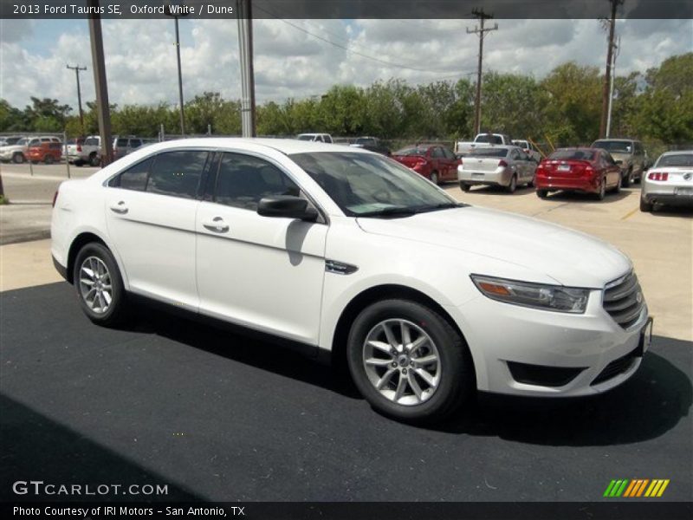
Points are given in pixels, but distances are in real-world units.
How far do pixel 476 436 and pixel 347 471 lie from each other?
2.74ft

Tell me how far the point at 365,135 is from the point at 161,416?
170ft

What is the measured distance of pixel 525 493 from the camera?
9.40ft

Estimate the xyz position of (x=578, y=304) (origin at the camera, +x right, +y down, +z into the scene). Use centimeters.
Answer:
(123, 24, 315)

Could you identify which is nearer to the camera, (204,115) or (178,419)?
(178,419)

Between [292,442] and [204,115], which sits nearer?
[292,442]

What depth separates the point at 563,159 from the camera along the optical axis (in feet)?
55.8

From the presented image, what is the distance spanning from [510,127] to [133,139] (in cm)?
3529

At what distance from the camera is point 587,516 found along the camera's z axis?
2.71 m

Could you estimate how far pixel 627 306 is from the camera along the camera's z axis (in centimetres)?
343

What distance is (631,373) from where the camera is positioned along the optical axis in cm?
348

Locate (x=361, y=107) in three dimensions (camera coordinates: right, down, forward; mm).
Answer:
(1380, -13838, 54156)

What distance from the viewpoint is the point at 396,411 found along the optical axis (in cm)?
350

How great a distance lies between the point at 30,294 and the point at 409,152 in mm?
16563

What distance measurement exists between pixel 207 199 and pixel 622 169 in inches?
779

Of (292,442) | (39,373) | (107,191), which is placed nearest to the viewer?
(292,442)

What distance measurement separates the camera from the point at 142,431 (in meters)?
3.39

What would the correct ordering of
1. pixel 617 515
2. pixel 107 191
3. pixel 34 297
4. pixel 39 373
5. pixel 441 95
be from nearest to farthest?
pixel 617 515, pixel 39 373, pixel 107 191, pixel 34 297, pixel 441 95

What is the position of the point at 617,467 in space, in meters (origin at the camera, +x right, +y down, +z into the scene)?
(1.41, 1.08, 3.11)

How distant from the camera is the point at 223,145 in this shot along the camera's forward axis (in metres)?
4.44

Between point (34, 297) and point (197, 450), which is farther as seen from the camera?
point (34, 297)

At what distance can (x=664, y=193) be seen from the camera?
13.5 meters

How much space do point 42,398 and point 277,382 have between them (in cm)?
151
